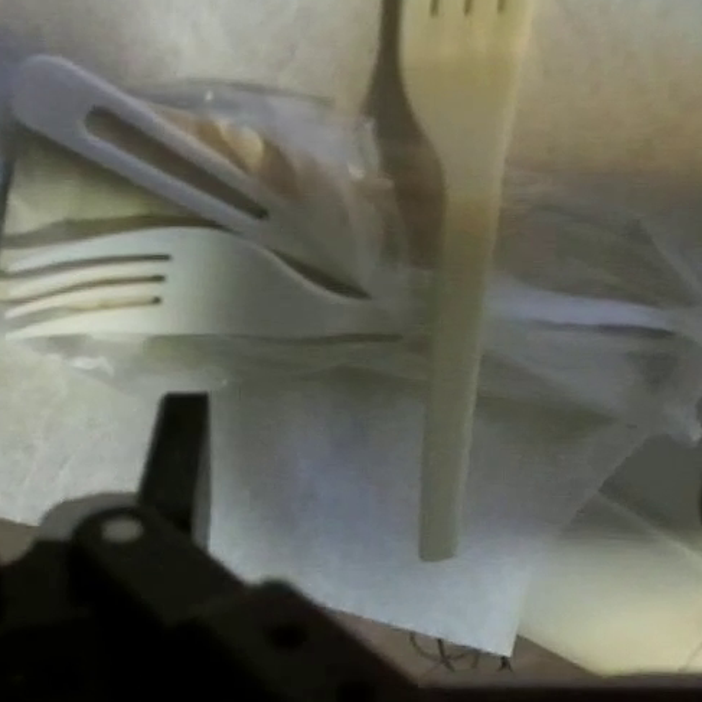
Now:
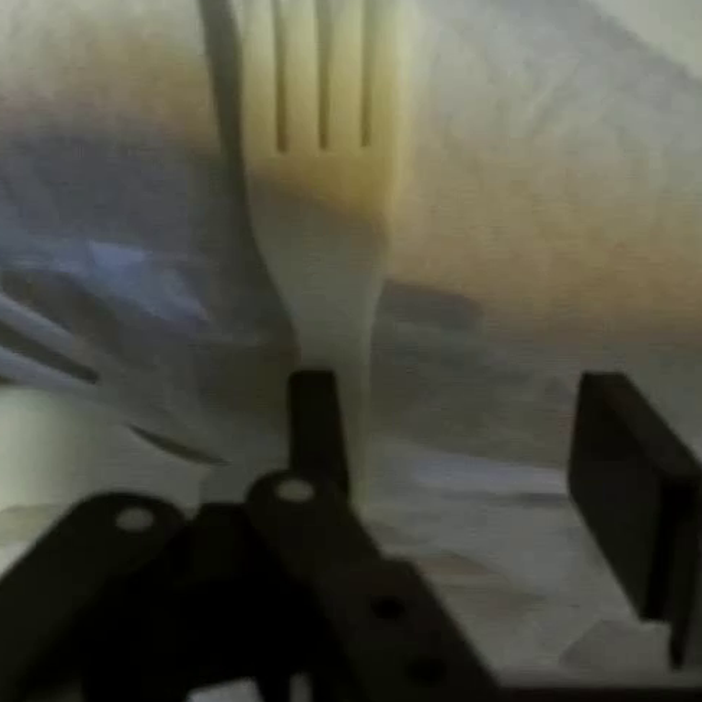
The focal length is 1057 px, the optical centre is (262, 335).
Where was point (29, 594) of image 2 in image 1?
on the gripper
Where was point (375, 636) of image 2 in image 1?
on the gripper
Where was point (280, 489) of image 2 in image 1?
on the gripper
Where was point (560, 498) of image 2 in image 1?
[618, 325]
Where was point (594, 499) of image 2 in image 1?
on the gripper
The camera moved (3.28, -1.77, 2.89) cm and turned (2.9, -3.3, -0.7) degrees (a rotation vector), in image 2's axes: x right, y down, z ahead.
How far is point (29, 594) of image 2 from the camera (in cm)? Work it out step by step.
Same point in image 1: it moves with the camera, so can't triangulate
Estimated depth ≈ 10.6 cm
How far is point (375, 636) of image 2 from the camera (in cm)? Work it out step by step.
Same point in image 1: it moves with the camera, so can't triangulate
Estimated depth ≈ 9.3 cm
